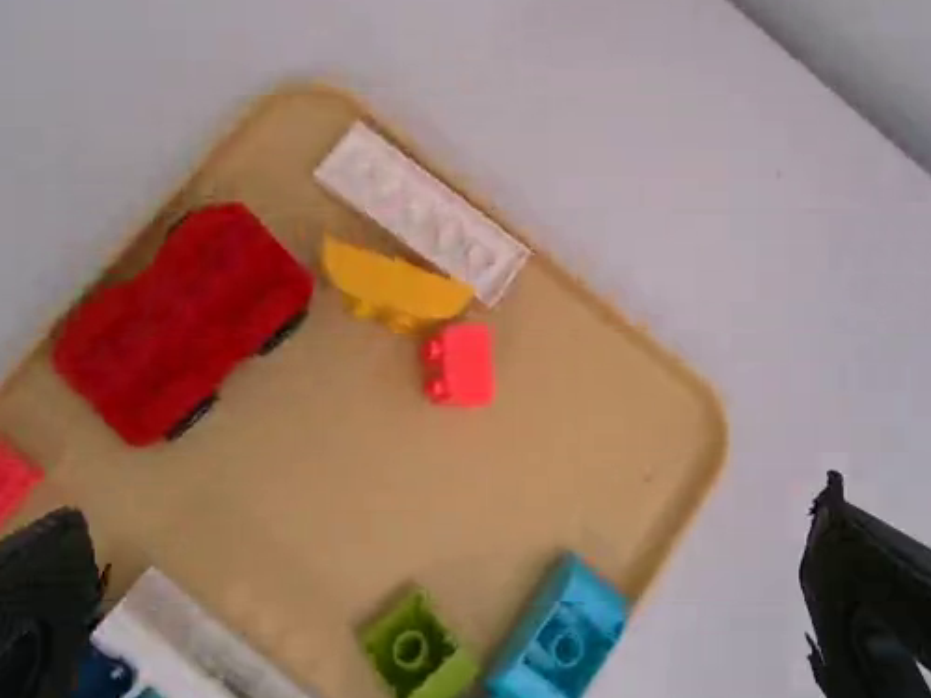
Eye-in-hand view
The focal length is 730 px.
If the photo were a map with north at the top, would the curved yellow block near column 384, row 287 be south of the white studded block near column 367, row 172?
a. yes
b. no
a. yes

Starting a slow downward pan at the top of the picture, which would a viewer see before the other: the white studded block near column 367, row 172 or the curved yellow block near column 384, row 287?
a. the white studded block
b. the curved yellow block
a. the white studded block

